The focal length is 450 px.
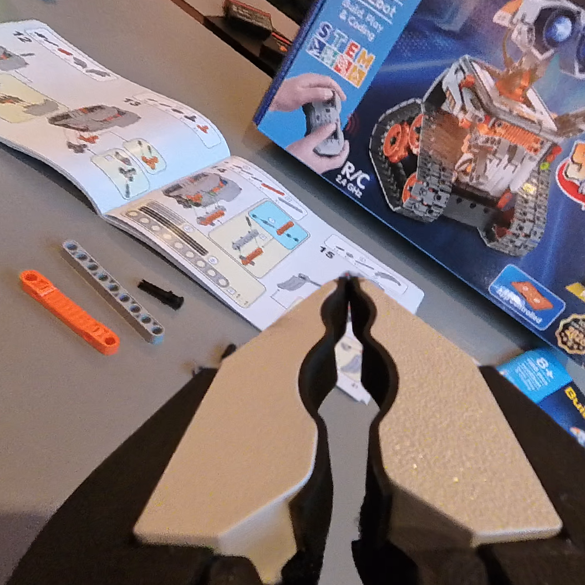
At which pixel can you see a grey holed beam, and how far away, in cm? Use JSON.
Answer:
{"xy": [114, 292], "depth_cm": 24.0}

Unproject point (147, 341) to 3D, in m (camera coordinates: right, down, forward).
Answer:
(-0.069, 0.026, 0.235)

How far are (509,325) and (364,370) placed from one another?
0.295 m

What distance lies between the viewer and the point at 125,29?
0.444 meters

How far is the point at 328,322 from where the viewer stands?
0.113 m

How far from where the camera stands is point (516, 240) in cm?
30.8

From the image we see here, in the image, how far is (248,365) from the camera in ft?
0.323

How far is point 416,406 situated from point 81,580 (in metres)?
0.058

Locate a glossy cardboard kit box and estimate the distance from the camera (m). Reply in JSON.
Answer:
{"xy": [543, 112], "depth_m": 0.288}

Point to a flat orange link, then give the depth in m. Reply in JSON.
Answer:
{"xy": [70, 311], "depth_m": 0.225}

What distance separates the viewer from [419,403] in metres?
0.083

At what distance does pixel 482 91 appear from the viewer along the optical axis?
0.988 feet

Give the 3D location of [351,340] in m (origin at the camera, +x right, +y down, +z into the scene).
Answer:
(0.041, 0.031, 0.277)

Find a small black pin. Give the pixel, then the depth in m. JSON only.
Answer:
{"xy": [161, 294], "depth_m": 0.252}

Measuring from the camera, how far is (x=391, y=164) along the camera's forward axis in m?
0.333

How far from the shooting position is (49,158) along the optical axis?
277 millimetres

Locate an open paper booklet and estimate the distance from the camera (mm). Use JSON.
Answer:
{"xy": [111, 147], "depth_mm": 300}
